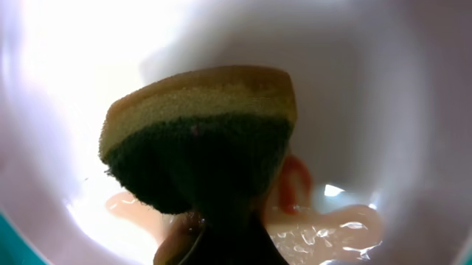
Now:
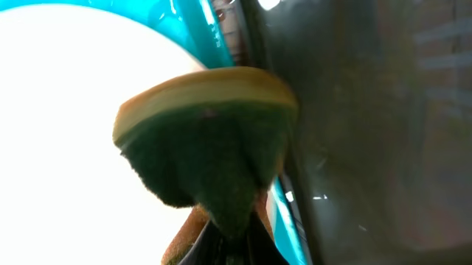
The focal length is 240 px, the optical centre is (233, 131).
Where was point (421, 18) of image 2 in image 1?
out of view
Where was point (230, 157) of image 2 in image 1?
moved
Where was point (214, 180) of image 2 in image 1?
moved
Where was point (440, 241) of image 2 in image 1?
out of view
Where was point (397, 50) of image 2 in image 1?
out of view
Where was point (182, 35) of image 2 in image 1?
out of view
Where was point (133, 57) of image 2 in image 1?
out of view
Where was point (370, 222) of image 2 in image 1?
out of view
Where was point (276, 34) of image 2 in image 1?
out of view
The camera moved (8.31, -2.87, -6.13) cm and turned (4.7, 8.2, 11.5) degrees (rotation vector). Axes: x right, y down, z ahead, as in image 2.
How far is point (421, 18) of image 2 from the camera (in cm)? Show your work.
In image 1: out of view, so can't triangulate
Depth ~ 10.6 cm
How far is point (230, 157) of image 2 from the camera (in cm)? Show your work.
In image 1: it moved, so can't triangulate
Depth ~ 8.1 cm
